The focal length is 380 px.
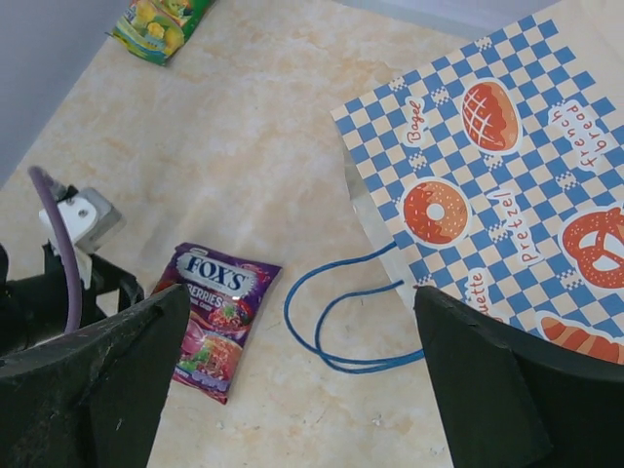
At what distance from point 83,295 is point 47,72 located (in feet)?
1.726

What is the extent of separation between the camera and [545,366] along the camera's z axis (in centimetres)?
7.0

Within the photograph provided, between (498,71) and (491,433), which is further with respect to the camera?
(498,71)

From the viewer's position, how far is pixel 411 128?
0.280 m

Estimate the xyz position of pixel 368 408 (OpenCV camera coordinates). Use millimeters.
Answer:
(57, 172, 383)

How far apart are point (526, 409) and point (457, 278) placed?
19.2 cm

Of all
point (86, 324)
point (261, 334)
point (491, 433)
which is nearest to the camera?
point (491, 433)

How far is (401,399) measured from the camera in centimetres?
37.8

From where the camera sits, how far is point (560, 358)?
76 mm

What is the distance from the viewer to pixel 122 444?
0.095 metres

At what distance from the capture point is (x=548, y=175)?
10.32 inches

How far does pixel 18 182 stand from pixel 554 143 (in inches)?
27.90

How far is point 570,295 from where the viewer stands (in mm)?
240

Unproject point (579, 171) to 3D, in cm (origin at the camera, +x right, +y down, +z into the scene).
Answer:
(18.3, -4.5, 25.8)

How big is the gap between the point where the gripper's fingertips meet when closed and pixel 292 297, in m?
0.288

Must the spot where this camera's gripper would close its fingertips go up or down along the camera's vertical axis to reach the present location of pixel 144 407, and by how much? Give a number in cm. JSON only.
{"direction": "down", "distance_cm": 2.8}

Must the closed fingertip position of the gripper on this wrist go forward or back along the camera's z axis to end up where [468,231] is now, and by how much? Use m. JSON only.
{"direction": "forward", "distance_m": 0.115}

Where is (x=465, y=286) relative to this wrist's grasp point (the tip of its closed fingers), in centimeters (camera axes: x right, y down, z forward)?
(10.7, 1.3, 10.7)

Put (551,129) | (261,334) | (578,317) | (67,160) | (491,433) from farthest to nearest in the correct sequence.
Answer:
1. (67,160)
2. (261,334)
3. (551,129)
4. (578,317)
5. (491,433)

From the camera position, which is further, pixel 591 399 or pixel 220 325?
pixel 220 325

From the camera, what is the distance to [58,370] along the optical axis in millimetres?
70

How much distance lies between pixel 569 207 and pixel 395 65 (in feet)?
0.994

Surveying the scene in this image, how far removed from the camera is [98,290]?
321 mm

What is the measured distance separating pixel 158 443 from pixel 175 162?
34.9cm

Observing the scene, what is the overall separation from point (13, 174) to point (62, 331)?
1.395 ft

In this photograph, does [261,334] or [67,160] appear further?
[67,160]

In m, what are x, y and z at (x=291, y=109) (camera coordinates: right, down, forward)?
(-0.027, -0.166, 0.498)
